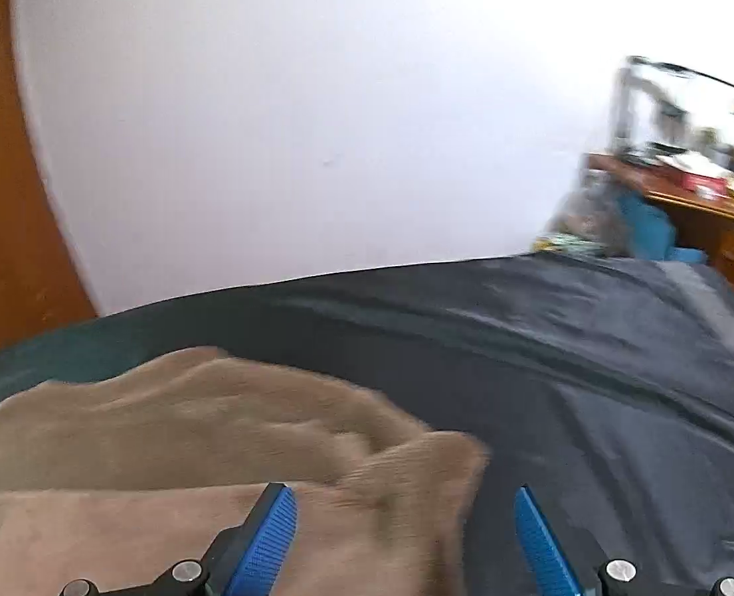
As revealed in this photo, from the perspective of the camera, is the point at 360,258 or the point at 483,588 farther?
the point at 360,258

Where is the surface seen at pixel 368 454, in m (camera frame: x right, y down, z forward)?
(0.000, 0.077, 0.193)

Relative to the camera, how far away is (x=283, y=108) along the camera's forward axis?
1.275m

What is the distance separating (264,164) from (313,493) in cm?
137.1

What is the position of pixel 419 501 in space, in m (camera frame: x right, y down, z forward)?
(0.022, 0.089, 0.163)

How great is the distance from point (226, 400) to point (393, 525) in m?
0.136

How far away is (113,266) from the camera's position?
144.9 centimetres

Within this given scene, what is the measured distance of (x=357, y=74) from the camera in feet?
4.077

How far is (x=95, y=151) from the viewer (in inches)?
47.26

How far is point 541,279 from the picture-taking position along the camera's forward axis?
34.4cm

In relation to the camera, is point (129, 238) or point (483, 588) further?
point (129, 238)

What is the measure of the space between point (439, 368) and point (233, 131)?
1.307m

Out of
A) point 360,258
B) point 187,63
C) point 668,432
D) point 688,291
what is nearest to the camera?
point 668,432

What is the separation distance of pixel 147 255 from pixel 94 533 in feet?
4.962

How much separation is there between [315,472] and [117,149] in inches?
59.30

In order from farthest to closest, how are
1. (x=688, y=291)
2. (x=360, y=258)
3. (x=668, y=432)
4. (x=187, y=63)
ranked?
(x=360, y=258)
(x=187, y=63)
(x=688, y=291)
(x=668, y=432)

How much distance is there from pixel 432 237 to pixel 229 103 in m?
0.929

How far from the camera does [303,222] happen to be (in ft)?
4.948

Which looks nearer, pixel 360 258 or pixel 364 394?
pixel 364 394

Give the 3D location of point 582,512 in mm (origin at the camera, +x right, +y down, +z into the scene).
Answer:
(109, 105, 165)

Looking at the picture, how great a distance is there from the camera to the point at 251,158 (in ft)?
4.436

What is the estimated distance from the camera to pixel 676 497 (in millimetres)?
158

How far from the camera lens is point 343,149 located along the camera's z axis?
1.385 meters
